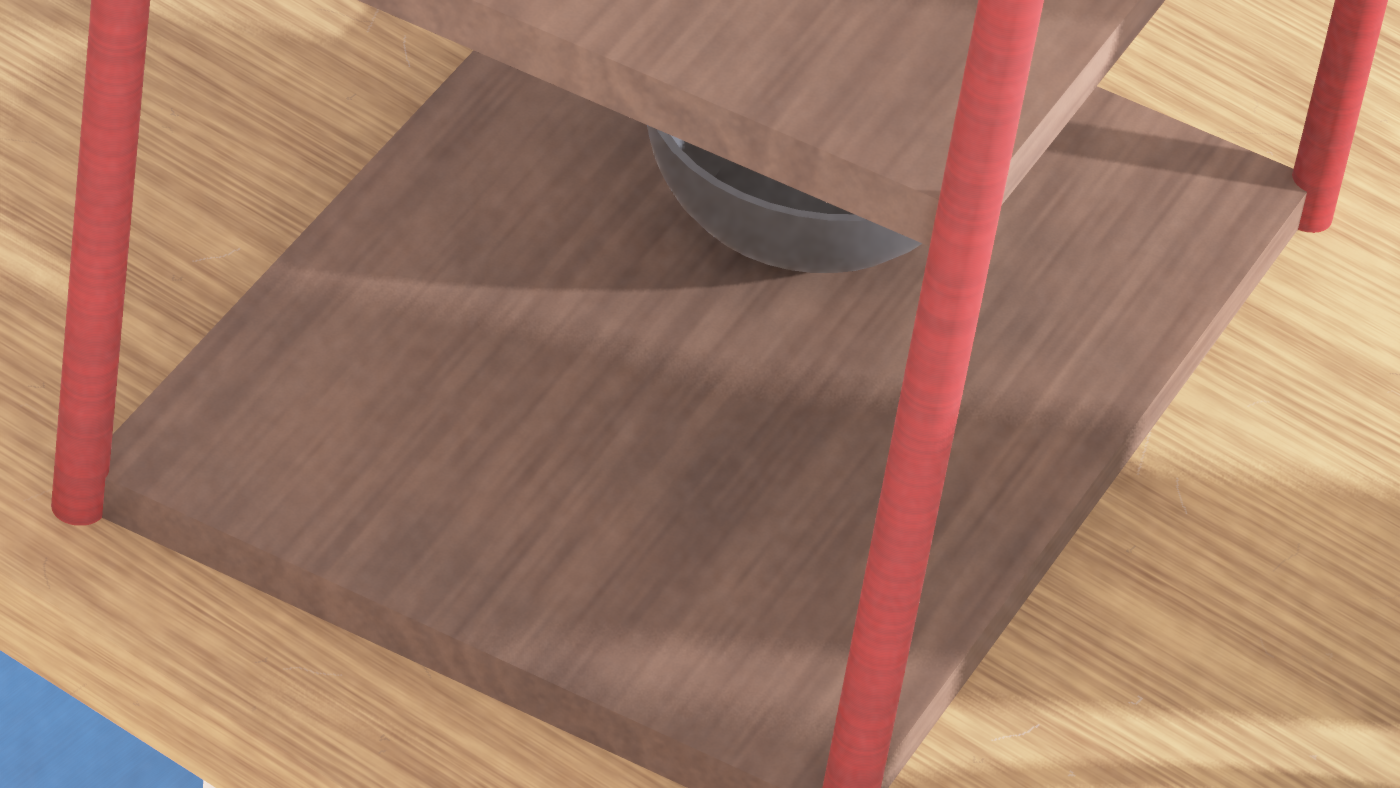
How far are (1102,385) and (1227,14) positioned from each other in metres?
0.216

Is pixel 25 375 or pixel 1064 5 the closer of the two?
pixel 1064 5

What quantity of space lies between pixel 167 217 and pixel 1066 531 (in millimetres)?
296

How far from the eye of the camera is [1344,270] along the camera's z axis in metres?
1.997

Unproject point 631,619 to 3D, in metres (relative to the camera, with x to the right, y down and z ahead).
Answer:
(-0.020, 0.065, 1.815)

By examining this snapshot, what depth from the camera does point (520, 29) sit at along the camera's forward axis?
1.656m

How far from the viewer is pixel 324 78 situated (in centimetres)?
200.4

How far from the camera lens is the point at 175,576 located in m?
1.828

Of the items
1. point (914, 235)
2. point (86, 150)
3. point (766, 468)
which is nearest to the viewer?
point (914, 235)

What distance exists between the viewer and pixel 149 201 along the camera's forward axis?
76.74 inches

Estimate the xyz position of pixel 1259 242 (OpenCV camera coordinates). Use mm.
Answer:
(175, -47, 1977)

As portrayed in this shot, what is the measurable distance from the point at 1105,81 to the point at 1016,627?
0.263m

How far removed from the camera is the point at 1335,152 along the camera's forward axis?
1.987 meters

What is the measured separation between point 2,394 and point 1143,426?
0.343 m

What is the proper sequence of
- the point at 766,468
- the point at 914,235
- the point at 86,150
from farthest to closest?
the point at 766,468 → the point at 86,150 → the point at 914,235

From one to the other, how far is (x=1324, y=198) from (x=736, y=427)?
0.760 feet

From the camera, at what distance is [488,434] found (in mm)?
1866

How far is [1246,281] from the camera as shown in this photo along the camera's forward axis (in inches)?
77.53

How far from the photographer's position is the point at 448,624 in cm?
180.4

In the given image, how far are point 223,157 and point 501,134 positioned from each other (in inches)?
3.41

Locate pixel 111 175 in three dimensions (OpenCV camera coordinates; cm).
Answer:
(-16.3, -6.0, 175.0)

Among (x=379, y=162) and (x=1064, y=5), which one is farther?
(x=379, y=162)
